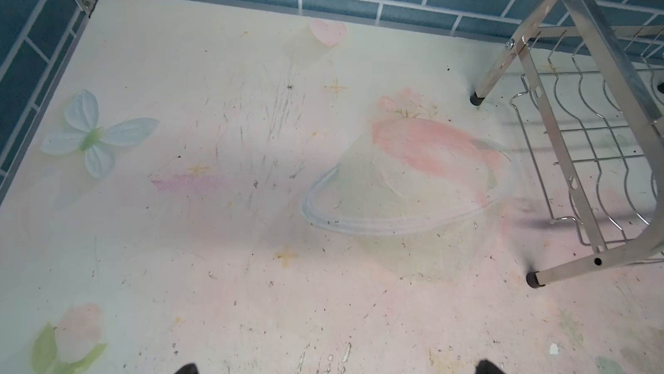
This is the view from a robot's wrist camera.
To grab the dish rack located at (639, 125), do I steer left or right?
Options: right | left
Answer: right
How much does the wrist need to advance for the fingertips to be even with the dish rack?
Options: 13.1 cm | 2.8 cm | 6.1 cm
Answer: 13.1 cm
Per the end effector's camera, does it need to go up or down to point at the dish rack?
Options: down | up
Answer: up
